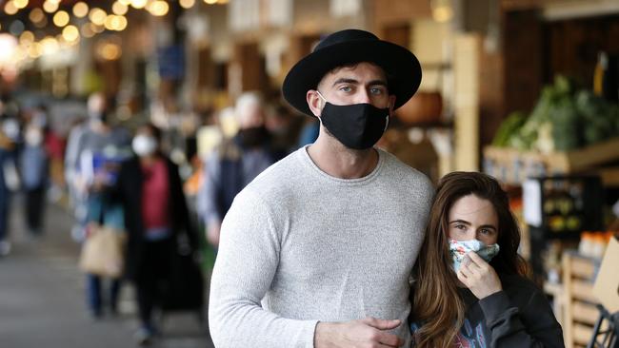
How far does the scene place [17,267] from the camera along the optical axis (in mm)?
13430

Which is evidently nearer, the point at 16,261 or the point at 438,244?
the point at 438,244

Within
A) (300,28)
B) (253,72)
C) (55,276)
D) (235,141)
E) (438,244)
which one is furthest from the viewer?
(253,72)

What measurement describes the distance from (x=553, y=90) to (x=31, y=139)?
9.15 m

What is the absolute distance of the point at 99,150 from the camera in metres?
11.4

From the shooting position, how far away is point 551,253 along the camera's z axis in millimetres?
6848

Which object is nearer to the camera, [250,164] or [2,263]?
[250,164]

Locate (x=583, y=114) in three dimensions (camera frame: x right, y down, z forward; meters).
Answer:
(1.89, -0.41, 8.04)

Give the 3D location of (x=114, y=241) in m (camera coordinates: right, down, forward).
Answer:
(-1.62, 0.57, 9.67)

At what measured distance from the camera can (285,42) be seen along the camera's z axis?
18.6 metres

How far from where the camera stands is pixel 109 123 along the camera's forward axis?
38.9 ft

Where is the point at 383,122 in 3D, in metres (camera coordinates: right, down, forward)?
(0.20, -0.14, 3.20)

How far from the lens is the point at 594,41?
10.7 metres

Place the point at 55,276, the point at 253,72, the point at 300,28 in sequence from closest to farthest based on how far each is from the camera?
1. the point at 55,276
2. the point at 300,28
3. the point at 253,72

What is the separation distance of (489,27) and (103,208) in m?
3.86

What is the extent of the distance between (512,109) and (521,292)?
7770mm

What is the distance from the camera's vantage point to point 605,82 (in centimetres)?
877

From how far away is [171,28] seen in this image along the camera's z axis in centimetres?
2514

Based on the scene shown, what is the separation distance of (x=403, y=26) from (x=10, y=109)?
8.44 metres

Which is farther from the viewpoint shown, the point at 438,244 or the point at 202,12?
the point at 202,12

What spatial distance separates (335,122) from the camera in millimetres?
3182

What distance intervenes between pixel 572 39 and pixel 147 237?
443 centimetres

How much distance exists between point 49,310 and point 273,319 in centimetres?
796
